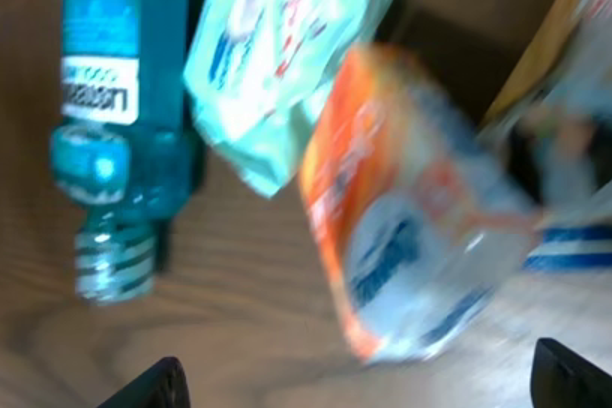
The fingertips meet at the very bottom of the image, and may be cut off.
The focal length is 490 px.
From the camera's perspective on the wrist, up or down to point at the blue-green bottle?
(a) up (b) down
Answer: a
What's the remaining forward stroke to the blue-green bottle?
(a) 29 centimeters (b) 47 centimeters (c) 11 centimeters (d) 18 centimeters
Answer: c
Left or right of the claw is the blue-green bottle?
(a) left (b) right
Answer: a
